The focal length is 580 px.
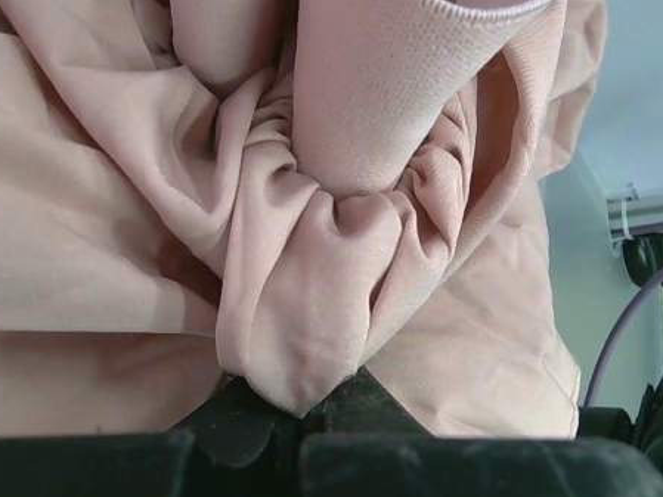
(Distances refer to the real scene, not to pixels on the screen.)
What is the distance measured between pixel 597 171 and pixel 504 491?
23.51 inches

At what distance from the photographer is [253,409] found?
0.279 ft

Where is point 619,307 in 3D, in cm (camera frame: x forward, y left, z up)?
(60.4, -30.9, -6.3)

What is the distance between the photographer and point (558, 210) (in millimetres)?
469

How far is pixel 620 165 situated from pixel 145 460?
1.978 ft

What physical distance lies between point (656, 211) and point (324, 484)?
66.0 cm

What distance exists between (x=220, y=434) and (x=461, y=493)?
0.051 metres

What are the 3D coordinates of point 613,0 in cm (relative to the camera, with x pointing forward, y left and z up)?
(36.9, -18.4, 16.2)

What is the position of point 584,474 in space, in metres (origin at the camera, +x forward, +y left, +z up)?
(0.030, -0.014, -0.012)

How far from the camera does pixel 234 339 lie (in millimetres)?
88

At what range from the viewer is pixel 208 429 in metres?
0.076

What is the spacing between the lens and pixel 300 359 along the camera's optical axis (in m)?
0.089

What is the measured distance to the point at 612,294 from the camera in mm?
587

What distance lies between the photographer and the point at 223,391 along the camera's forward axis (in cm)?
9.2

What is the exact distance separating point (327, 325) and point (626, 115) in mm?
477

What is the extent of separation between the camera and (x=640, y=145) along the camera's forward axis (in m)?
0.514

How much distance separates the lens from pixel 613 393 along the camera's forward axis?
0.541 m
